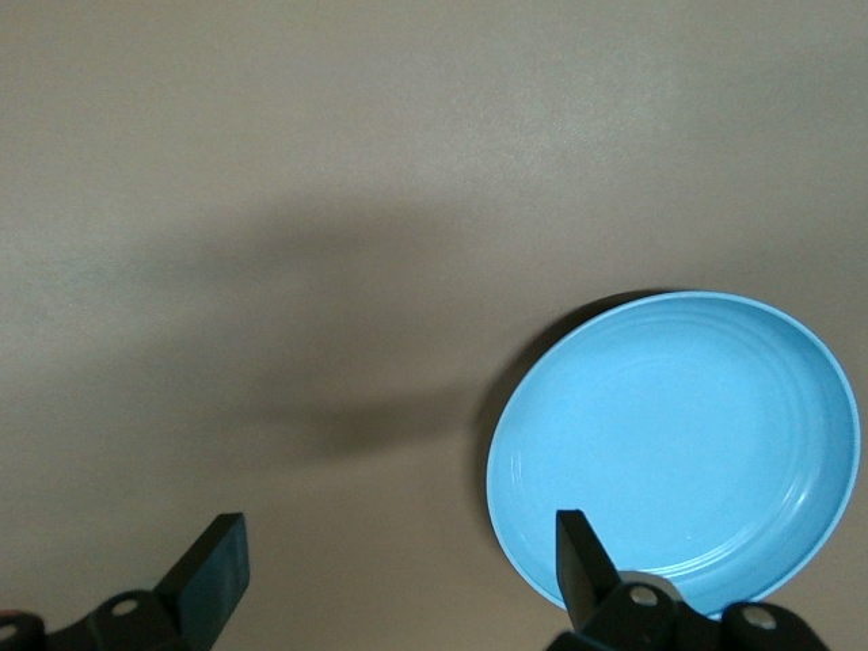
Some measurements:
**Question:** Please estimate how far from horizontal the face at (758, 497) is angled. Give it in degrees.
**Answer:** Roughly 10°.

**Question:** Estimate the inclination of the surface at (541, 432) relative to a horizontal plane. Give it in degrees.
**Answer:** Roughly 11°.

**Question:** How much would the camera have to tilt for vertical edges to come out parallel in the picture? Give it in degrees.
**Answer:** Roughly 76°.

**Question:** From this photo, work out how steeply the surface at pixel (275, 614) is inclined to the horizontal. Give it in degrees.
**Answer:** Roughly 0°.

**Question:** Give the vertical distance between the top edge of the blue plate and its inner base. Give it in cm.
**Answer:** Roughly 2.1 cm.

